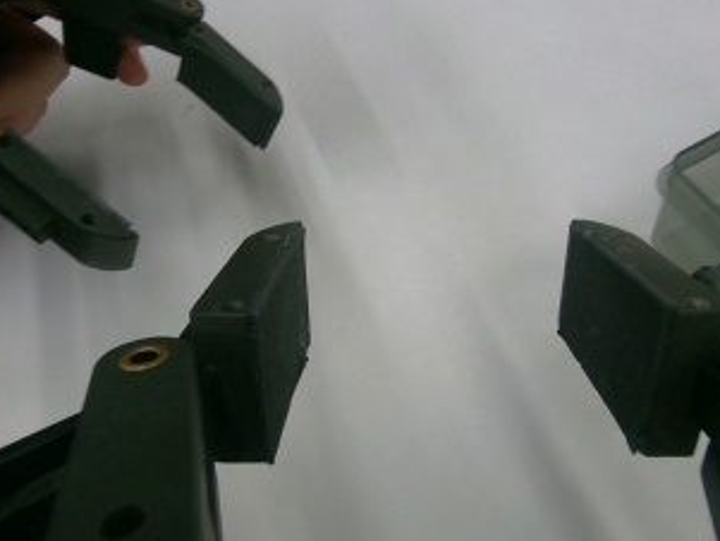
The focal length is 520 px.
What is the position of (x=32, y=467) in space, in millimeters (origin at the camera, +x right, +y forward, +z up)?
(-41, 69, -25)

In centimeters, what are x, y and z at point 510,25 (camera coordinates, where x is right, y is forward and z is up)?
(6.8, 22.9, 11.0)

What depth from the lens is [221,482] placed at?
17.1 centimetres

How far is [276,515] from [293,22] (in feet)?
0.770

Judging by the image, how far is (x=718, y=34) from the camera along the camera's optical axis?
0.194 metres

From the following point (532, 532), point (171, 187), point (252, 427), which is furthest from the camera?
point (171, 187)

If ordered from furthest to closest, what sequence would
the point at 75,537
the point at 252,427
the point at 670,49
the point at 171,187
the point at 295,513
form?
the point at 171,187, the point at 670,49, the point at 295,513, the point at 252,427, the point at 75,537

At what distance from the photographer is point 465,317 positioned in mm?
172

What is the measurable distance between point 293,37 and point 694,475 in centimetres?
25.4

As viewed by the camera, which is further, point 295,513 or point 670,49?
point 670,49

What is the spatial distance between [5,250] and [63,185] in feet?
0.488

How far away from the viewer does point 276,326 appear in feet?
0.267

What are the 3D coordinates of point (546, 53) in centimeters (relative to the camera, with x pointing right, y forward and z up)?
(7.9, 21.5, 9.2)

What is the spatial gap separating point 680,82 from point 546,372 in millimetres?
126

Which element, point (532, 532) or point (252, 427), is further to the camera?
point (532, 532)

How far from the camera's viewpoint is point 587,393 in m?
0.149

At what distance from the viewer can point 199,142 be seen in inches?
9.91

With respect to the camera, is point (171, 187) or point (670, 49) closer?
point (670, 49)

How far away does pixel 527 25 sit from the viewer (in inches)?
8.89

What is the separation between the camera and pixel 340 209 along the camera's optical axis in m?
0.208

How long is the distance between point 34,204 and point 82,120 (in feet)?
0.566

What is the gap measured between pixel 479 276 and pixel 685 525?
3.60 inches

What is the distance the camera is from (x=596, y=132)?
0.620ft
